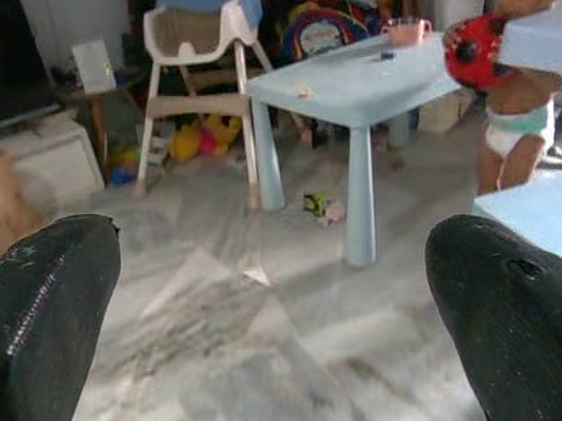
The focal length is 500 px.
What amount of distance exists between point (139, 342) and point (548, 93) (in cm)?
116.5

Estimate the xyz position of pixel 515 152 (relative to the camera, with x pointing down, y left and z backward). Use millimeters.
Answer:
(-148, -598, -1314)

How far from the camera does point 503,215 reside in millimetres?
1063

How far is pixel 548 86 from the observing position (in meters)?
1.170

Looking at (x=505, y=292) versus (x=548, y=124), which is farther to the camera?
(x=548, y=124)

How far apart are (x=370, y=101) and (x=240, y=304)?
63.4 centimetres

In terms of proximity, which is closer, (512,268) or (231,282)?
(512,268)

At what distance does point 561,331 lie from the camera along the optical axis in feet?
0.218

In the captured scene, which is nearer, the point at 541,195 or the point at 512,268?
the point at 512,268

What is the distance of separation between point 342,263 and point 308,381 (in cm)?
42.8

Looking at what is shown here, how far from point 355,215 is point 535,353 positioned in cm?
128.9

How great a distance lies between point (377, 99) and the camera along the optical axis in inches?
50.22

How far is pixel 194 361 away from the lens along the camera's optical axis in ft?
3.932

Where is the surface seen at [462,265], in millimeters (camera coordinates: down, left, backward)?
(10, -32, -90)

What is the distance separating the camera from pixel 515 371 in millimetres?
74

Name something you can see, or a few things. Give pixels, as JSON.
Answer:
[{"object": "small blue table", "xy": [363, 73]}, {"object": "child", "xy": [517, 97]}]

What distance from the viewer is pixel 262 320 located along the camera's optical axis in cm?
129.3

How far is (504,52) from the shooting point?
0.634m
